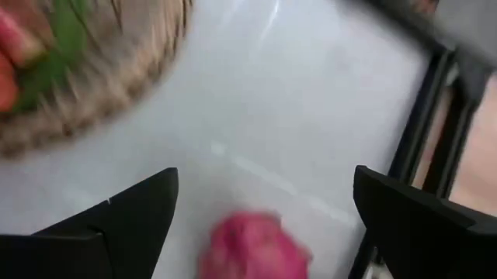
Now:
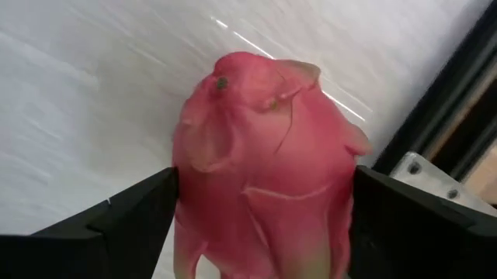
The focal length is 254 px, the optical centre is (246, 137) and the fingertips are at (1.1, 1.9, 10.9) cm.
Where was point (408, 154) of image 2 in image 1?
[368, 268]
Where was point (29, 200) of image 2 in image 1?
out of view
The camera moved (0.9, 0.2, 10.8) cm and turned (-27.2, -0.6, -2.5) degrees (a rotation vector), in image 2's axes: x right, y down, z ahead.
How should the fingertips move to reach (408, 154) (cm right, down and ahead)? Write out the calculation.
Same point in image 1: (368, 268)
Lens distortion: small
Without the rotation = (368, 268) rotated by (27.2, 0.6, 2.5) degrees = (354, 142)
Parallax in x = 354 - 408 = -54 px
Pixels from centre = 354 - 246 = 108 px
Depth = (focal length * move right - pixels from centre * move ahead) / parallax = (254 * 0.9 - 108 * 10.8) / (-54) = (228.6 - 1166.4) / (-54) = -937.8 / (-54) = 17.4 cm
Right of the camera = (x - centre x) * depth / focal length = (408 - 246) * 17.4 / 254 = 11.1 cm
Down from the camera = (y - centre y) * depth / focal length = (154 - 137) * 17.4 / 254 = 1.2 cm
Offset = (right, down, depth) - fingertips = (11.1, 1.2, 17.4) - (1.1, 1.9, 10.9) = (10.0, -0.7, 6.5) cm
Would closing now pinch that exact spot? no
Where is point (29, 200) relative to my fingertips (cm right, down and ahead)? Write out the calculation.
Same point in image 1: out of view, so can't triangulate
Depth by eye: about 14.9 cm
Right of the camera: about -12.9 cm
Down from the camera: about 3.8 cm
Offset = (right, down, depth) - fingertips = (-12.9, 3.8, 14.9) - (1.1, 1.9, 10.9) = (-14.0, 1.9, 4.0) cm
Would closing now pinch that exact spot? no
